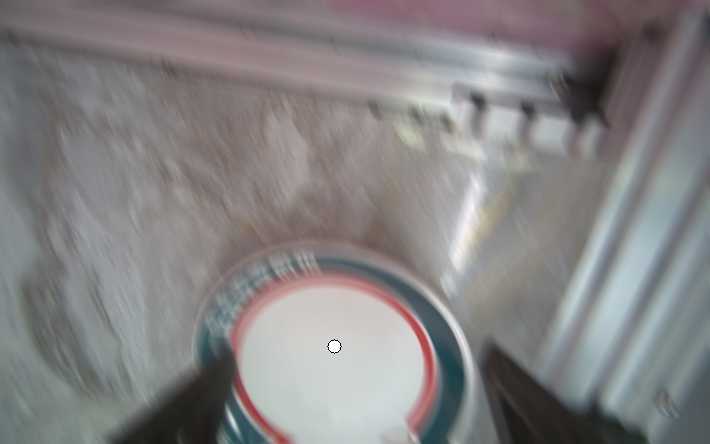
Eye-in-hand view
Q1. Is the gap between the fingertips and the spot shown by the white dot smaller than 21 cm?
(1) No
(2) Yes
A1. (2) Yes

